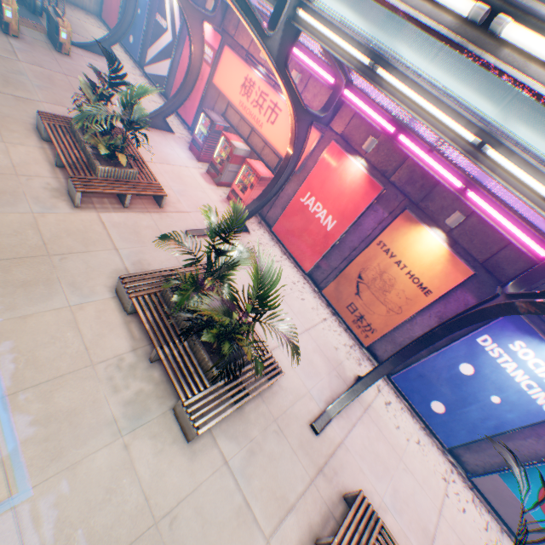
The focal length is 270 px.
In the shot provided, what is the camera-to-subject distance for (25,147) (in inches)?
326

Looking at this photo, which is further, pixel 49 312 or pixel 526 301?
pixel 49 312

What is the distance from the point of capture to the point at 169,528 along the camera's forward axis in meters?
4.54

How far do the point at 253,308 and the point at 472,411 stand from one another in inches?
305

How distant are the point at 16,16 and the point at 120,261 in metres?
13.2

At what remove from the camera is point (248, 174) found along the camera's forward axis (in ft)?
37.9

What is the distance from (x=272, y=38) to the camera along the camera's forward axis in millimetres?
5832

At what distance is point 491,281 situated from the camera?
7469 mm

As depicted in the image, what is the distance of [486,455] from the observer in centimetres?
824

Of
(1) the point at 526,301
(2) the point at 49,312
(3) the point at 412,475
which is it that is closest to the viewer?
(1) the point at 526,301

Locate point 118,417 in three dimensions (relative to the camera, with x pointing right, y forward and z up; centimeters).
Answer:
(-291, 516, -275)

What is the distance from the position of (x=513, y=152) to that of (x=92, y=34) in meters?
23.7

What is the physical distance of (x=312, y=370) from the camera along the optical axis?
27.5ft

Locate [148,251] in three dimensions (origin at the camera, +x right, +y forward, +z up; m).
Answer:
(-3.69, 8.12, 0.62)

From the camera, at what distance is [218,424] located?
19.6 feet

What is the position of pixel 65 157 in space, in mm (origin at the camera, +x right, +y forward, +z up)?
(-6319, 8305, 3517)

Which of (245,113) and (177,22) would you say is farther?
(177,22)

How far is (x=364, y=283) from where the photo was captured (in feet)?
31.9

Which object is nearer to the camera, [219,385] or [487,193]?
[219,385]

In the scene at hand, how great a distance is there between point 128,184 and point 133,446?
7311mm

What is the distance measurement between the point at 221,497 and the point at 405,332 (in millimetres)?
7151

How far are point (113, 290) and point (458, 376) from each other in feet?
33.0

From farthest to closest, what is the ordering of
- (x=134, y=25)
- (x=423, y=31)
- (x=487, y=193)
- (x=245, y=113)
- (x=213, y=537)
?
(x=134, y=25), (x=245, y=113), (x=487, y=193), (x=213, y=537), (x=423, y=31)
